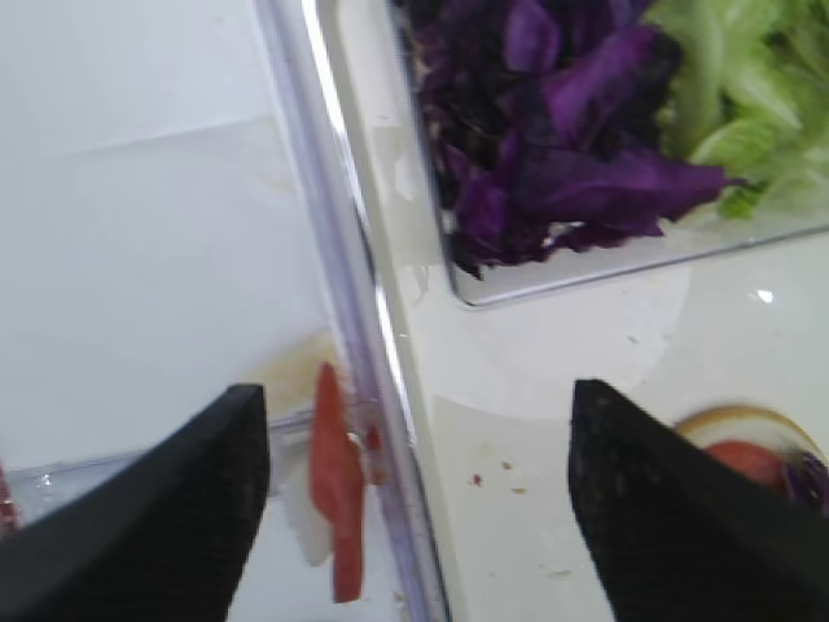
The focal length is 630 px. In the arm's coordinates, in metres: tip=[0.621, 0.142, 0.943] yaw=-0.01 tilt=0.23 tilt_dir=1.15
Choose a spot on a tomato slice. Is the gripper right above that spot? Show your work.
Tomato slice: pixel (338, 480)
Where the gripper would land: (382, 287)
Offset right in the picture ≈ -0.019 m
Offset up in the picture ≈ -0.065 m
Picture right, in the arm's axes = (cos(yaw), sin(yaw)) = (cos(-0.01), sin(-0.01)) = (1.000, -0.010)
Picture up, in the arm's axes = (-sin(yaw), cos(yaw)) = (0.010, 1.000)
Move = offset right · picture right + offset up · picture up = -0.019 · (1.000, -0.010) + (-0.065) · (0.010, 1.000) = (-0.020, -0.065) m
Goal = tip + move = (0.621, 0.142) + (-0.020, -0.065) = (0.601, 0.077) m
Length of the move = √((-0.020)² + (-0.065)²) = 0.068 m
Lined up (within 0.02 m)? 0.068 ≥ 0.02, so no
